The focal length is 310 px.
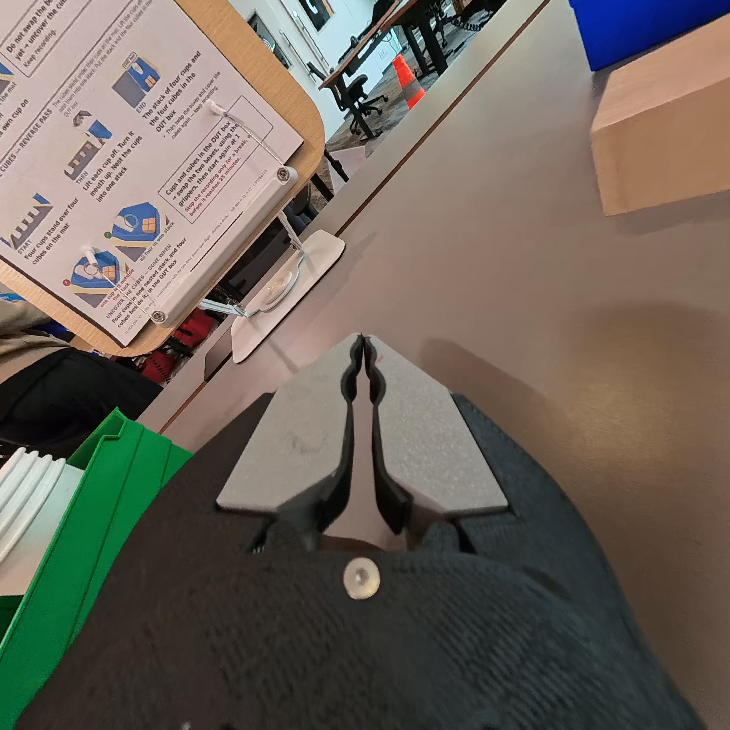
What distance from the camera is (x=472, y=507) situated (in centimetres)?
6.4

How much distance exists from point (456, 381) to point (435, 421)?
104 mm

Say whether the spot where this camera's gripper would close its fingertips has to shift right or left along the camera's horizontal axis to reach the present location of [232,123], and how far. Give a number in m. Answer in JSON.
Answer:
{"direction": "left", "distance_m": 0.129}

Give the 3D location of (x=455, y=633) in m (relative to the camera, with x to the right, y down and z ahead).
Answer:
(0.013, 0.039, 0.044)

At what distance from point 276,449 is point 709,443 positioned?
142 mm

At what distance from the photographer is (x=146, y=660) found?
0.135 ft

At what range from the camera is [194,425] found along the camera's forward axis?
0.409m

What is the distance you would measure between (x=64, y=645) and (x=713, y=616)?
254 mm

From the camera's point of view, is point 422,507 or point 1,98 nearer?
point 422,507

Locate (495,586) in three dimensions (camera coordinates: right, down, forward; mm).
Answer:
(21, 35, 49)

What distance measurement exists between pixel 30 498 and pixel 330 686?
270mm

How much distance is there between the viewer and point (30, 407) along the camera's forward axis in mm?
990

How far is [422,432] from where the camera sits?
3.24 inches

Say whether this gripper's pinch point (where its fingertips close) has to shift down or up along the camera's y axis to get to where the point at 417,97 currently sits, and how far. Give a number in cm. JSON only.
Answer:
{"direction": "up", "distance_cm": 131.4}

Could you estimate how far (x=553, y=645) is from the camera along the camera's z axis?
4.3cm

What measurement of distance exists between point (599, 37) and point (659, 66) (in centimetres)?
16.4

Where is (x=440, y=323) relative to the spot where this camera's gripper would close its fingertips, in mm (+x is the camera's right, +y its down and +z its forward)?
(54, -15, 65)

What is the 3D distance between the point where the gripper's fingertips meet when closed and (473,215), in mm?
183

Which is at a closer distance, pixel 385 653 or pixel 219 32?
pixel 385 653

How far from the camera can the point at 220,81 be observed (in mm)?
291

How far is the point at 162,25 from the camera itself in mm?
275

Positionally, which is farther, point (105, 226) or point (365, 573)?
point (105, 226)

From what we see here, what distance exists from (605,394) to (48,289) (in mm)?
460

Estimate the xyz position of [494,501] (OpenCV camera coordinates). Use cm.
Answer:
(2.8, 2.9, 6.6)

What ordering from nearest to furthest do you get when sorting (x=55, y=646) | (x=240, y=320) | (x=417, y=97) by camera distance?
(x=55, y=646)
(x=240, y=320)
(x=417, y=97)

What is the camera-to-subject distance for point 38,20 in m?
0.261

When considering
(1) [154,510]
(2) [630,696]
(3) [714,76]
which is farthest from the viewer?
(3) [714,76]
